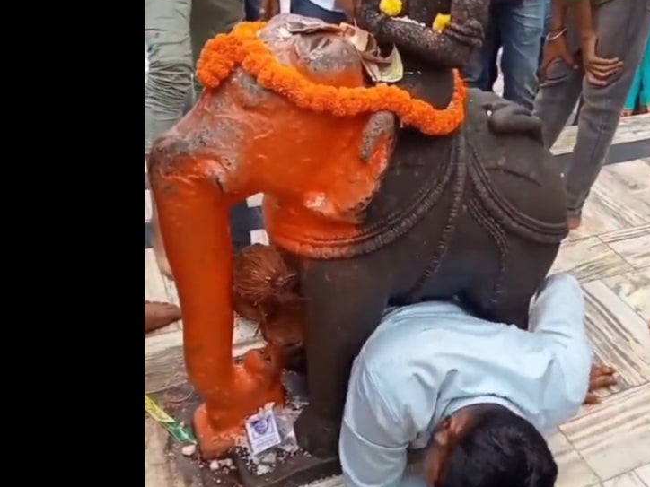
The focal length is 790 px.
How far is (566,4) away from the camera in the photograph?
1837 mm

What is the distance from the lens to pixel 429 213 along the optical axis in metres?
1.25

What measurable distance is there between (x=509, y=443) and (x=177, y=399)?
0.80m

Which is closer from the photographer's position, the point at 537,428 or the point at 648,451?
the point at 537,428

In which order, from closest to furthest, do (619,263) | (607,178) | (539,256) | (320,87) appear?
(320,87)
(539,256)
(619,263)
(607,178)

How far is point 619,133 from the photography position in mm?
2786

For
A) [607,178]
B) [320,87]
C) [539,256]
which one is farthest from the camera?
[607,178]

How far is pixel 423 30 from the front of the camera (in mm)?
1119

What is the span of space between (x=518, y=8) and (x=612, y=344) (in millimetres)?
892

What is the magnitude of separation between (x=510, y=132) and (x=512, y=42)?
88cm

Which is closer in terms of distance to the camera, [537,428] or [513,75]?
[537,428]

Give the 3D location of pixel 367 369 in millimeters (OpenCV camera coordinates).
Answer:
(66, 197, 1217)

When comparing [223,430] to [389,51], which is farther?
[223,430]

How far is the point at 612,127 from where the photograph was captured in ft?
6.91

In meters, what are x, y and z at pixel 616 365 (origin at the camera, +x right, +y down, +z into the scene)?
(0.66, 0.27, 1.73)

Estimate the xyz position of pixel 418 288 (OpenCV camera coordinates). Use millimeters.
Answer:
(159, 76, 1336)

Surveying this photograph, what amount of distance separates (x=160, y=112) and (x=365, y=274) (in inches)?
24.7

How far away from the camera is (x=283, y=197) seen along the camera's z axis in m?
1.23

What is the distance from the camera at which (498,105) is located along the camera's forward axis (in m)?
1.33

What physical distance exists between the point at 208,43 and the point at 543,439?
753 millimetres

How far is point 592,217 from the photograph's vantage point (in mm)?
2305

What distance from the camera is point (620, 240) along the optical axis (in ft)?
7.19

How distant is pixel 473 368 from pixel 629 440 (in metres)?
0.55
